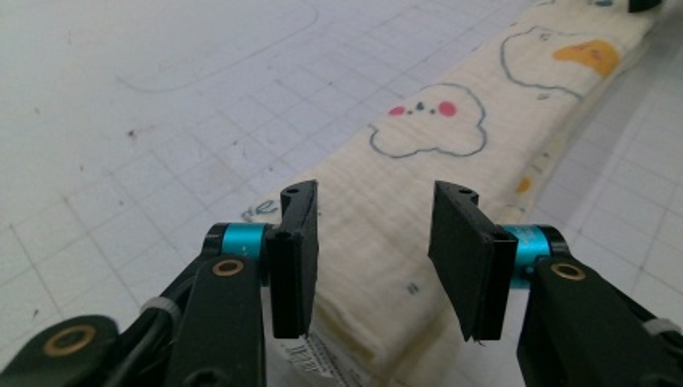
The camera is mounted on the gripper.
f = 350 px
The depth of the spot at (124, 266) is 5.1 in.
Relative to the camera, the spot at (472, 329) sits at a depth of 2.8 in.
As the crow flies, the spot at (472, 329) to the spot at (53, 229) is 6.2 in.
